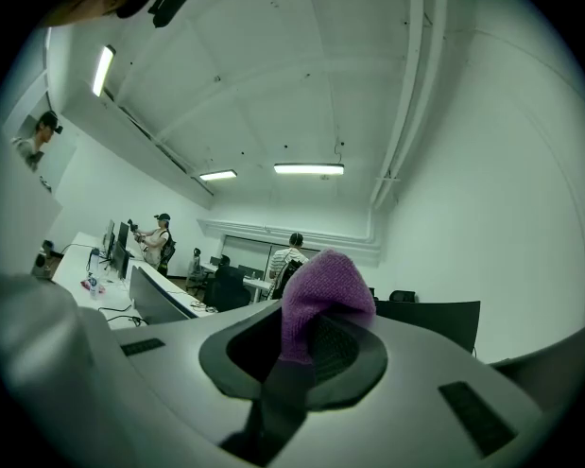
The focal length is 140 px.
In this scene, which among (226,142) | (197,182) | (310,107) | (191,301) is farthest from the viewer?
(197,182)

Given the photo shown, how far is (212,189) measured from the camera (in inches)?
197.69

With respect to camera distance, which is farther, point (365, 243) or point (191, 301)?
point (365, 243)

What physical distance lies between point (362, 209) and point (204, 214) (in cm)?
524.4

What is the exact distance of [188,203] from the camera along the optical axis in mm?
4181

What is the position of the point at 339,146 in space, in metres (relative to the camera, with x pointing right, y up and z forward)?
(0.854, 1.601, 2.284)

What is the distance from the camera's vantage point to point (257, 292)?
9.921 ft

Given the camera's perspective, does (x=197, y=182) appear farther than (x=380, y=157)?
Yes

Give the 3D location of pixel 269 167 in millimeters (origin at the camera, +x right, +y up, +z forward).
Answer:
(-561, 1629, 3312)

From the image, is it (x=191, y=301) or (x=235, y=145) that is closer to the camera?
(x=191, y=301)

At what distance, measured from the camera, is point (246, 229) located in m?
4.024

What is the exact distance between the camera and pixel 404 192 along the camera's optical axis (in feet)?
6.681

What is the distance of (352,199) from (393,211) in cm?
108.5

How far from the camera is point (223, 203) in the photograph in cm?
472.9

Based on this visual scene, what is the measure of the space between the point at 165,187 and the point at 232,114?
307.6 centimetres

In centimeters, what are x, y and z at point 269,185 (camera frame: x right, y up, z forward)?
(-65.4, 138.5, 395.9)

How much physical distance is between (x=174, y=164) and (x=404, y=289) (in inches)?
251.29

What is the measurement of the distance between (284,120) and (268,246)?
3208mm

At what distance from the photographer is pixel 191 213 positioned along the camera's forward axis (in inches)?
169.67

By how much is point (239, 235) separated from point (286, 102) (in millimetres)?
3821

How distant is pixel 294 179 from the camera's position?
3475 mm

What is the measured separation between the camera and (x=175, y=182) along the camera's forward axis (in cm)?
361.6

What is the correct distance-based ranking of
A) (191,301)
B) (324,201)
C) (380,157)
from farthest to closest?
(324,201) > (380,157) > (191,301)
